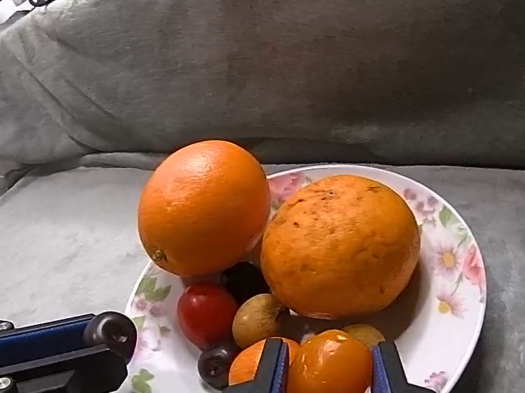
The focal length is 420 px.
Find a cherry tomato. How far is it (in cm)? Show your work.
Position in the image: (207, 307)
Endpoints: (198, 347), (212, 283)
Apparent span = √((212 − 198)² + (347 − 283)²) = 66 px
Real span ≈ 3.2 cm
Distance = focal length × real span ÷ apparent span = 420 × 3.2 ÷ 66 = 20.4 cm
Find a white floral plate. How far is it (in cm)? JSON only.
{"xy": [436, 322], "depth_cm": 17.1}
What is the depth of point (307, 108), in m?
0.27
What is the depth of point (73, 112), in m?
0.36
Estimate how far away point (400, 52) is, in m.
0.22
